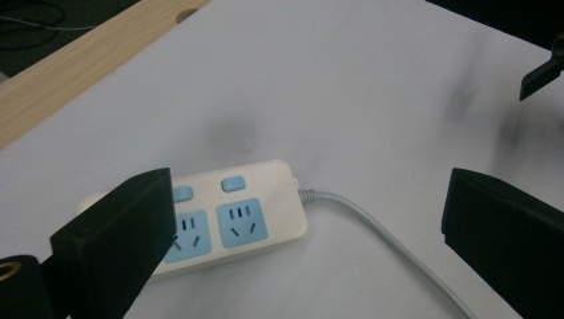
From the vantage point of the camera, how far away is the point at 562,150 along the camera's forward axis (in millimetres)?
332

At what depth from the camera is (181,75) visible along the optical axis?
32.6 cm

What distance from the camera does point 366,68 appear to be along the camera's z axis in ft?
1.195

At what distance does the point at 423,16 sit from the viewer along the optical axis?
1.408ft

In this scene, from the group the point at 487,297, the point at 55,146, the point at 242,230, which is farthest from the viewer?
the point at 55,146

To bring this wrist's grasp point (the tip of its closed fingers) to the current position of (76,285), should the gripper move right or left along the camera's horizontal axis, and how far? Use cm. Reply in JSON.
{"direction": "left", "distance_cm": 5.0}

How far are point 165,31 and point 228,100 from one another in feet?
0.542

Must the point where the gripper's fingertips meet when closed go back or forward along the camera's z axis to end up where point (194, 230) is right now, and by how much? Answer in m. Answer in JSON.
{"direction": "forward", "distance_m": 0.102}

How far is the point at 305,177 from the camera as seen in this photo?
0.281m

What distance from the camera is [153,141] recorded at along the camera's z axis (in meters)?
0.282

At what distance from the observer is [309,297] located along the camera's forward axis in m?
0.230

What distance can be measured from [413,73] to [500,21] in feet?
0.837

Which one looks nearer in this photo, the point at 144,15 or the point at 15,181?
the point at 15,181

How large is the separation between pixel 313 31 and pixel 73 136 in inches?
12.05

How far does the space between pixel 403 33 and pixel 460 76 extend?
3.84 inches

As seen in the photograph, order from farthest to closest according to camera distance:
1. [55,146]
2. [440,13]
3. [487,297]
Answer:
[440,13] > [55,146] > [487,297]

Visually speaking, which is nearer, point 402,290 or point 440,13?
point 402,290

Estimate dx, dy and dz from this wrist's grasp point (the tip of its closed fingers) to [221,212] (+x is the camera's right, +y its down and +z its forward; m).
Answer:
(-0.057, 0.033, 0.112)

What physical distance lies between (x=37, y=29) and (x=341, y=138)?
1.639m

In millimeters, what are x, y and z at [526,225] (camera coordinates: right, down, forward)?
(57, 15, 66)

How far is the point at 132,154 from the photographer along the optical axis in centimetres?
27.2

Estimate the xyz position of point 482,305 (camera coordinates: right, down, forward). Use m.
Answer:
(0.169, 0.123, 0.241)

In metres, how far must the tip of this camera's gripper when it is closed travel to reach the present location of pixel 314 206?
0.159

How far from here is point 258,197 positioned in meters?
0.235

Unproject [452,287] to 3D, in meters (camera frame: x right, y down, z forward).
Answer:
(0.147, 0.110, 0.246)

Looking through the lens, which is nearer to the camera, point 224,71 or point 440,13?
point 224,71

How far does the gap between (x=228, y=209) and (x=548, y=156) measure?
36.3 cm
